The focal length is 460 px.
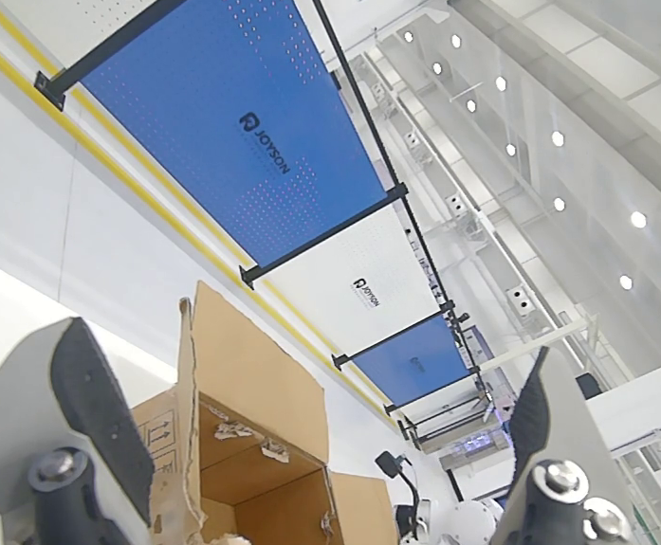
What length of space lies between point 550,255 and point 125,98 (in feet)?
22.990

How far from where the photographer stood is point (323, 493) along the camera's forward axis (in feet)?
1.896

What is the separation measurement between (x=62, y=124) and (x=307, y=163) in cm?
118.8

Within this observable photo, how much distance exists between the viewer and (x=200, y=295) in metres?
0.461

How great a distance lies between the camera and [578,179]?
7277mm

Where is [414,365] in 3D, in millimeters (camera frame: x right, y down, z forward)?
(825, 902, 4351)

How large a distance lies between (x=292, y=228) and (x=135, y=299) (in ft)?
4.190

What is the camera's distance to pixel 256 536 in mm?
583

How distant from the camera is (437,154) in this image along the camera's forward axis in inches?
300.98

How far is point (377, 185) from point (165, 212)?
1214 millimetres

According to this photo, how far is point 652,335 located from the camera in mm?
6660

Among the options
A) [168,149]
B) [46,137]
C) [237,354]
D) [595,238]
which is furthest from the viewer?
[595,238]

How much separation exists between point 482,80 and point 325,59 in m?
7.115

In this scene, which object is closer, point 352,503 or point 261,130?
point 352,503

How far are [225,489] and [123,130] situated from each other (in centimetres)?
216.8

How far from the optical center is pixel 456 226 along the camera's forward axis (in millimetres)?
7310

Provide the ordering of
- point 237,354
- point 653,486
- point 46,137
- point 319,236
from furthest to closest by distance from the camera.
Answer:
point 653,486
point 319,236
point 46,137
point 237,354

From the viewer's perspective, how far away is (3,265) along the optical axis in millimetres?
1240

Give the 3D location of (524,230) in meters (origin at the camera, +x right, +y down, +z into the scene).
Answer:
(3.218, -0.680, 7.697)

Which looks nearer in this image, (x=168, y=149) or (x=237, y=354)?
(x=237, y=354)

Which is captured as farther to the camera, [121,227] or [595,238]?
[595,238]

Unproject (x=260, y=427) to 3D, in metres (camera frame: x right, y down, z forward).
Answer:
(-0.076, 0.170, 0.479)

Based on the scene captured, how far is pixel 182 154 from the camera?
2365 millimetres
